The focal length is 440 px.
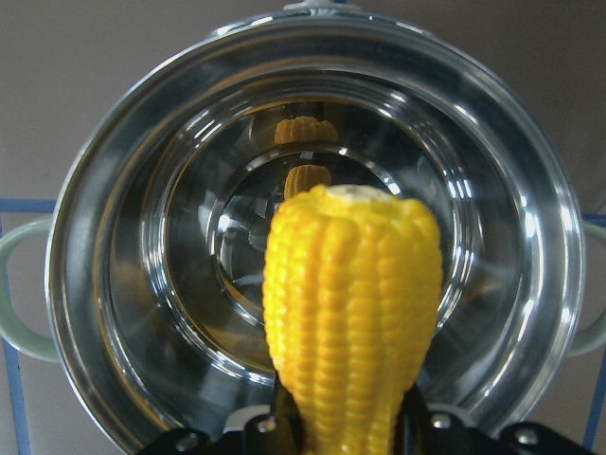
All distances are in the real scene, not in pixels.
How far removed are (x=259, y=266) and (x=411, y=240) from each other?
193mm

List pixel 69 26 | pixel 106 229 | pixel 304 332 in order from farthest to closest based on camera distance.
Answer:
1. pixel 69 26
2. pixel 106 229
3. pixel 304 332

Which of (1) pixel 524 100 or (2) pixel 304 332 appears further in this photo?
(1) pixel 524 100

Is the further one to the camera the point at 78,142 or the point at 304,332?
the point at 78,142

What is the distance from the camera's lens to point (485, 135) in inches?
7.65

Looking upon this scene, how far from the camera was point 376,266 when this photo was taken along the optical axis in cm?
10.7

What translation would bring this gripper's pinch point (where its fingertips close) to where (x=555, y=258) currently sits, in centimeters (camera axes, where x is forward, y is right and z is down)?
(3.9, 10.1, -4.4)

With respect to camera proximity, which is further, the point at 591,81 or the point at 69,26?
the point at 591,81

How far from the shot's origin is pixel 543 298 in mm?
208

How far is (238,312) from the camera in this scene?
11.74 inches

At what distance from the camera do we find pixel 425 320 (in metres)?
0.12

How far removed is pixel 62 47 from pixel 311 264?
0.905ft

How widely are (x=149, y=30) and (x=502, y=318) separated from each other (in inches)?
11.03

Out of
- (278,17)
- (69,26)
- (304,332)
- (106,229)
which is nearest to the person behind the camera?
(304,332)

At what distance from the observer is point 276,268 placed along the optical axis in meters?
0.12

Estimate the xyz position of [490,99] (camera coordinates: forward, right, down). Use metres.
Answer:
(0.183, 0.076, -0.053)

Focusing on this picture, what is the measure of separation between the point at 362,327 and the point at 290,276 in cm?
2.2

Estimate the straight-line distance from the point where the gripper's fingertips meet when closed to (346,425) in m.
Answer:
0.04

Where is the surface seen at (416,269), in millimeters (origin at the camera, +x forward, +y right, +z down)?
(111, 28, 11)

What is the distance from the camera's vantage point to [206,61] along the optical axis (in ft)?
0.57

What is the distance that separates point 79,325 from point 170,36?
195mm

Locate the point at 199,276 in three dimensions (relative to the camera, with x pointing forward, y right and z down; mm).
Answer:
(288, -71, 33)

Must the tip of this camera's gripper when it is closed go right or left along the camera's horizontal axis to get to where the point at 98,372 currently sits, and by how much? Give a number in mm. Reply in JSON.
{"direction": "left", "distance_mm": 108}

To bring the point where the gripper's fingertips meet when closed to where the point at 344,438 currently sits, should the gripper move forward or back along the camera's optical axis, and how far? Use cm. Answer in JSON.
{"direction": "back", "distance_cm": 3.8}

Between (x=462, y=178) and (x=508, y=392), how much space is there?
0.382ft

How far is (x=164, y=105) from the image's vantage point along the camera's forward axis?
177 mm

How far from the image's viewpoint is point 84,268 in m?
0.19
